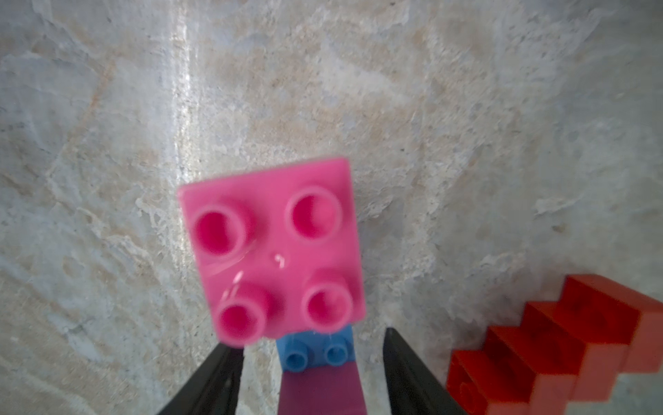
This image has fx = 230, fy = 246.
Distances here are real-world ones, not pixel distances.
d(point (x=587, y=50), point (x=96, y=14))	221 millimeters
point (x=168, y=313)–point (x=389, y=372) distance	123 millimeters
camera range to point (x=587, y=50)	107 millimeters
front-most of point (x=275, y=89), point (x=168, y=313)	point (x=275, y=89)
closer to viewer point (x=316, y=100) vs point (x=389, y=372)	point (x=389, y=372)
